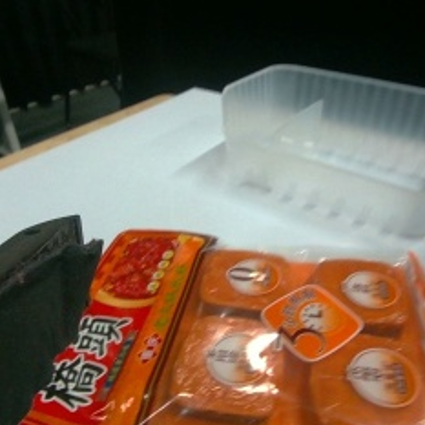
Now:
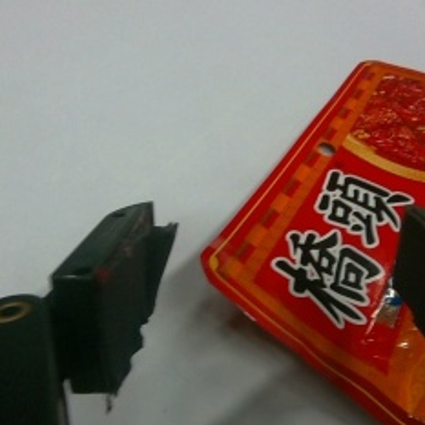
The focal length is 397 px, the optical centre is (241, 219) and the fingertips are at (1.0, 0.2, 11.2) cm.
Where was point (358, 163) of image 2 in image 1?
[102, 307]
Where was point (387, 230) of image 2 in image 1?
[112, 344]
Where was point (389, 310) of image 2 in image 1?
[104, 391]
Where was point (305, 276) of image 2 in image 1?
[54, 388]
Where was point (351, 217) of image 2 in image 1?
[91, 344]
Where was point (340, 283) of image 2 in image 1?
[79, 385]
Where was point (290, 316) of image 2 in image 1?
[39, 414]
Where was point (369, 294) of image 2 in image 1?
[96, 385]
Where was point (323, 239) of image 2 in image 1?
[72, 362]
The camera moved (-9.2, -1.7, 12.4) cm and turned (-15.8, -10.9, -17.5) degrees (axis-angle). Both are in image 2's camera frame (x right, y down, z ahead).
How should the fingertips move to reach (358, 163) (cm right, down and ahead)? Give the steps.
Match in image 1: (102, 307)
Lens distortion: small
With the camera's turn undone = (102, 307) rotated by (15.8, 10.9, 17.5) degrees = (180, 164)
Shift in x = 180 - 358 = -178 px
Pixels from centre = 180 - 241 = -61 px
Depth = (focal length * move right - pixels from centre * move ahead) / shift = (397 * (-9.2) - (-61) * 12.4) / (-178) = (-3652.4 - (-756.4)) / (-178) = -2896 / (-178) = 16.3 cm
Right of the camera = (x - centre x) * depth / focal length = (358 - 241) * 16.3 / 397 = 4.8 cm
Down from the camera = (y - centre y) * depth / focal length = (163 - 219) * 16.3 / 397 = -2.3 cm
Offset = (right, down, depth) - fingertips = (4.8, -2.3, 16.3) - (1.0, 0.2, 11.2) = (3.8, -2.5, 5.1) cm
Between the fingers? no
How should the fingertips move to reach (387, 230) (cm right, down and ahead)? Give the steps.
Match in image 1: (112, 344)
Lens distortion: small
With the camera's turn undone = (112, 344) rotated by (15.8, 10.9, 17.5) degrees = (181, 199)
Shift in x = 181 - 387 = -206 px
Pixels from centre = 181 - 241 = -60 px
Depth = (focal length * move right - pixels from centre * move ahead) / shift = (397 * (-9.2) - (-60) * 12.4) / (-206) = (-3652.4 - (-744)) / (-206) = -2908.4 / (-206) = 14.1 cm
Right of the camera = (x - centre x) * depth / focal length = (387 - 241) * 14.1 / 397 = 5.2 cm
Down from the camera = (y - centre y) * depth / focal length = (230 - 219) * 14.1 / 397 = 0.4 cm
Offset = (right, down, depth) - fingertips = (5.2, 0.4, 14.1) - (1.0, 0.2, 11.2) = (4.2, 0.2, 2.9) cm
Between the fingers? no
